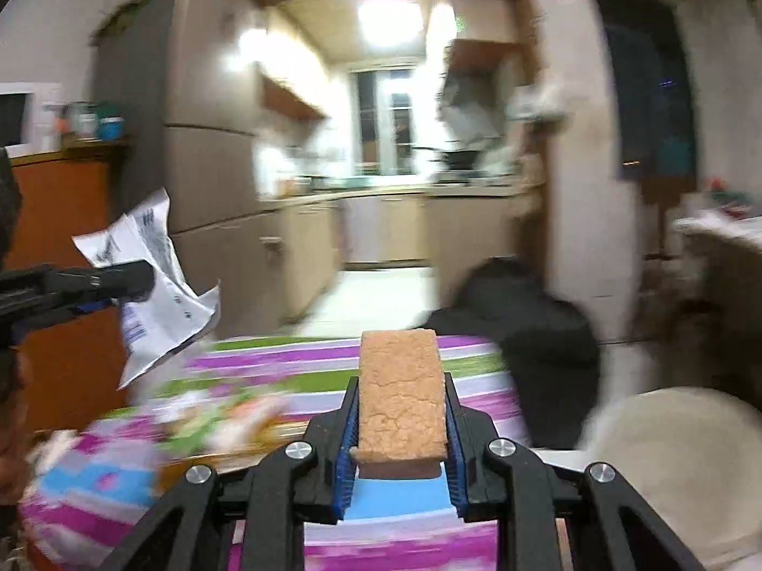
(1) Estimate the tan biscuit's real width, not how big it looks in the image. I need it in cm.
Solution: 2.8 centimeters or so.
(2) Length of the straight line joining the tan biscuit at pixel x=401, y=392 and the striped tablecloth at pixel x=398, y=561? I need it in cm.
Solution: Estimated: 23.1 centimeters.
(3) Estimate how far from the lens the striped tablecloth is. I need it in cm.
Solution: Roughly 22.8 centimeters.
